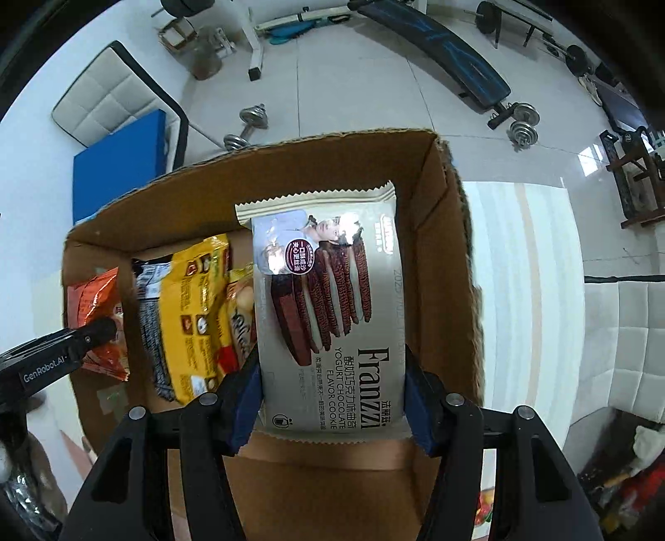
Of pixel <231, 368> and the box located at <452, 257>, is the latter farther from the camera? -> no
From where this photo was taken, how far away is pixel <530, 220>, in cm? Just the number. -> 18.7
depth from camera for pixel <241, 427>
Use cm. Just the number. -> 6.9
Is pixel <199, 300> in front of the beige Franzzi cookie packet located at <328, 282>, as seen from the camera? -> no
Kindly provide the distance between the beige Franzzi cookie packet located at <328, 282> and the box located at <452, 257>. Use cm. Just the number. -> 6.1
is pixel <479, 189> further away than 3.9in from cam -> yes
